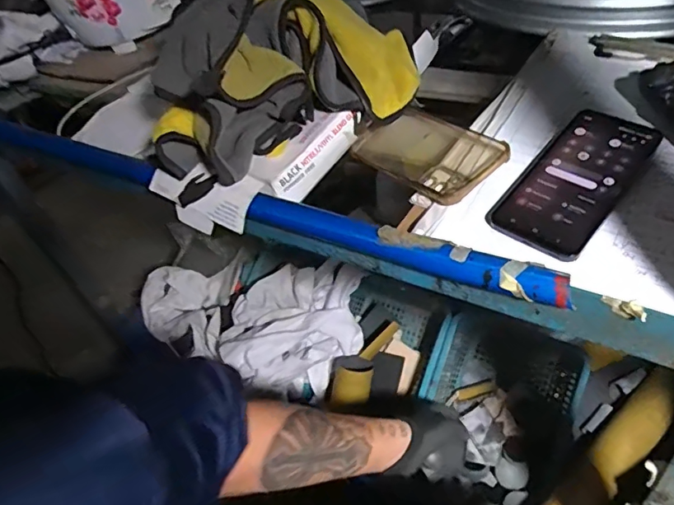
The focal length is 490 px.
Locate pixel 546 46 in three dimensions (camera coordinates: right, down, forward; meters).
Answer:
(0.228, -0.224, 0.515)

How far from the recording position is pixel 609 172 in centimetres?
39.0

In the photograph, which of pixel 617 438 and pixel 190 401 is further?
pixel 617 438

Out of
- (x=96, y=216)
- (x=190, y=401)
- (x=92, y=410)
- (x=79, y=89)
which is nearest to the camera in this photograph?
(x=92, y=410)

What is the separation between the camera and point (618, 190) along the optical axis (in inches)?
14.93

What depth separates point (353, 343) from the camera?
2.981ft

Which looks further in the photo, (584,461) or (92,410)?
(584,461)

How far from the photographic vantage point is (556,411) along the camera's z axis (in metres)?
0.765

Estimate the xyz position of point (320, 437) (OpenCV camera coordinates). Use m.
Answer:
(-0.016, 0.190, 0.500)

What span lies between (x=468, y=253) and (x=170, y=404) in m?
0.245

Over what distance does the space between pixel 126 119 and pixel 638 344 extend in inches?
25.78

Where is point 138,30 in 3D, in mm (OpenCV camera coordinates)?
(-289, -327, 761)

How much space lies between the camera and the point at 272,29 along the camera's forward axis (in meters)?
0.450

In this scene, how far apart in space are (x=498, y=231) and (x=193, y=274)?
849 mm

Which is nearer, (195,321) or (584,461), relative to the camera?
(584,461)

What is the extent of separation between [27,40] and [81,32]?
0.069 meters

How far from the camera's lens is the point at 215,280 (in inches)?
43.66

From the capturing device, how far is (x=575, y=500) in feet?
2.170

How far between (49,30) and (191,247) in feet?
1.652

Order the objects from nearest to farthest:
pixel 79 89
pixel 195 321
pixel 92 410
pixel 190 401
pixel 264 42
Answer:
pixel 92 410, pixel 190 401, pixel 264 42, pixel 79 89, pixel 195 321

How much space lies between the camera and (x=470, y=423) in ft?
2.642

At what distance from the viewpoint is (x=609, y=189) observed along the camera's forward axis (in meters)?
0.382

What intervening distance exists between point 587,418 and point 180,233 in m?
0.924
